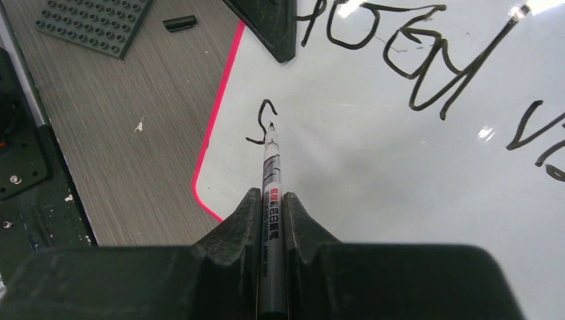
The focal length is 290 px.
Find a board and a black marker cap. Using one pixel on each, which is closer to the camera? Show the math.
Board: at (416, 93), depth ≈ 17.0 cm
Black marker cap: at (179, 23), depth ≈ 37.6 cm
Compare the depths: 17.0 < 37.6
Answer: board
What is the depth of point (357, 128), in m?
0.196
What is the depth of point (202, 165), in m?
0.289
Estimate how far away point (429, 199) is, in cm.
19.3
